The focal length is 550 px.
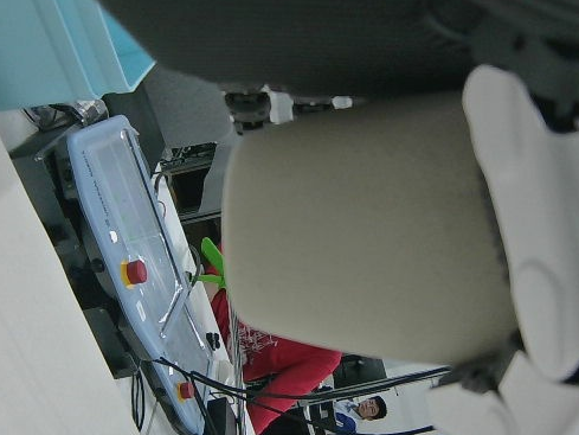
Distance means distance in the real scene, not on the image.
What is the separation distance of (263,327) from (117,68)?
436 millimetres

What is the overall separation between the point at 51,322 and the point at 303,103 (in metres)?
0.458

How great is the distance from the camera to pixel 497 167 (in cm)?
8.0

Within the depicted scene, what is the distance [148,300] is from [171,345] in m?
0.164

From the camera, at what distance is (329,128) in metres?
0.117

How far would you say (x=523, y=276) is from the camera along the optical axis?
0.078 meters

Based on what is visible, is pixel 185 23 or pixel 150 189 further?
pixel 150 189

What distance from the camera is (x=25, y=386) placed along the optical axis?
45.6cm

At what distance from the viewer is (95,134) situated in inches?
26.58

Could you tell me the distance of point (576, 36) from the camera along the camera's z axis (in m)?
0.065

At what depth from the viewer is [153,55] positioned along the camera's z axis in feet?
0.310

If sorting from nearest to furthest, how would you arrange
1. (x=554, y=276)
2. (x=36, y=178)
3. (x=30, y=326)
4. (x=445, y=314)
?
(x=554, y=276), (x=445, y=314), (x=30, y=326), (x=36, y=178)

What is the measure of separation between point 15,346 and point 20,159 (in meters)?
0.225

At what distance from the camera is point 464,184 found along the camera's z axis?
101 millimetres

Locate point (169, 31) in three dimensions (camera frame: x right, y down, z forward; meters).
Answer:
(-0.019, -0.029, 0.088)

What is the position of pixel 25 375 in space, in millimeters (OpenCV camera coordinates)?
(-219, 131, 459)

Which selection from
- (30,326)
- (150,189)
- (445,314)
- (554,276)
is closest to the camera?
(554,276)

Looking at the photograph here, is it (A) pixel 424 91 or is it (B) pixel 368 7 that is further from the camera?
(A) pixel 424 91

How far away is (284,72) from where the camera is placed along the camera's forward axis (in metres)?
0.097

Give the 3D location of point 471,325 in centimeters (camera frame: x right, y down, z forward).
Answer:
(3.4, 2.0, 10.0)

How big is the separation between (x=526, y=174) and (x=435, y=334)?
40mm

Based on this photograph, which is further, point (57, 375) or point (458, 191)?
point (57, 375)

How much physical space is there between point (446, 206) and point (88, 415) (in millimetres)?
532
